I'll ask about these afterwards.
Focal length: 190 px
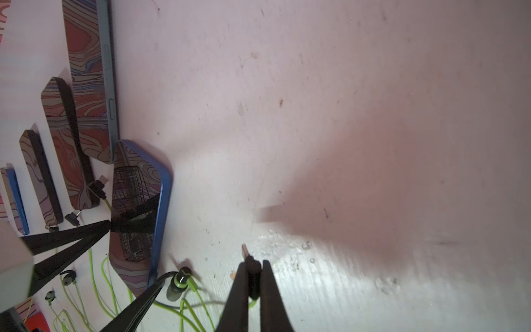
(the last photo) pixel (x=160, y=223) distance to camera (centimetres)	16.5
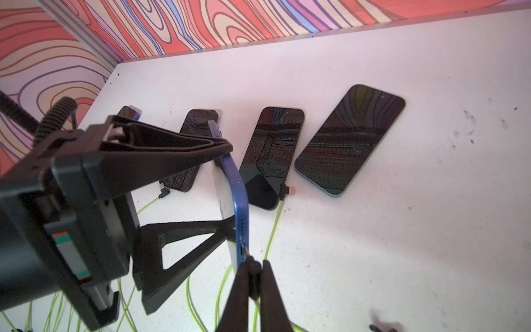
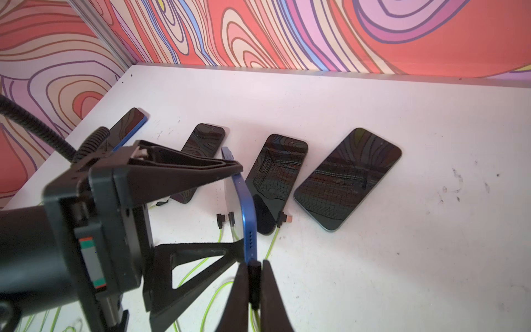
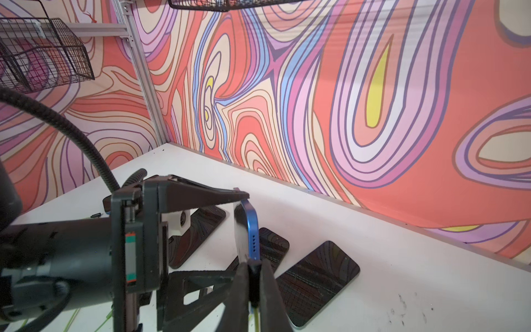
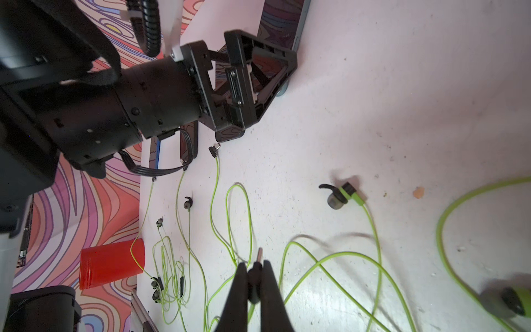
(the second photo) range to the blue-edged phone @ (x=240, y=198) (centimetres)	9.8
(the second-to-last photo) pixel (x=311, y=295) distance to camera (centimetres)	29.3
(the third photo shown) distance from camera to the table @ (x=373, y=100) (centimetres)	31.9
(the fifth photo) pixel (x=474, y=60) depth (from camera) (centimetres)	11.4
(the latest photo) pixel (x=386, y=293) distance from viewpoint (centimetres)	13.9
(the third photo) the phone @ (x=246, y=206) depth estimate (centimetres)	10.6
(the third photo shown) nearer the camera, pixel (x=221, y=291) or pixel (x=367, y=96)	pixel (x=221, y=291)
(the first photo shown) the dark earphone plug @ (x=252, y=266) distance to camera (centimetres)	8.6
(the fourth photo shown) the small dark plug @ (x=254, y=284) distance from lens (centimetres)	7.7
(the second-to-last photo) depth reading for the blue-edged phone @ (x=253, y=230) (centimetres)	13.1
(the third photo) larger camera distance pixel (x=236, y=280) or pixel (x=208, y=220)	pixel (x=208, y=220)
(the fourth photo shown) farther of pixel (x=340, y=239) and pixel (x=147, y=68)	pixel (x=147, y=68)
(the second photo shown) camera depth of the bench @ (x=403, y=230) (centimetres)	19.4
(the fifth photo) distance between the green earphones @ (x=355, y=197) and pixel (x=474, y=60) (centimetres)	10.8
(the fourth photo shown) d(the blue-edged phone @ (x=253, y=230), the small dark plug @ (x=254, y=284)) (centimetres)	5.4
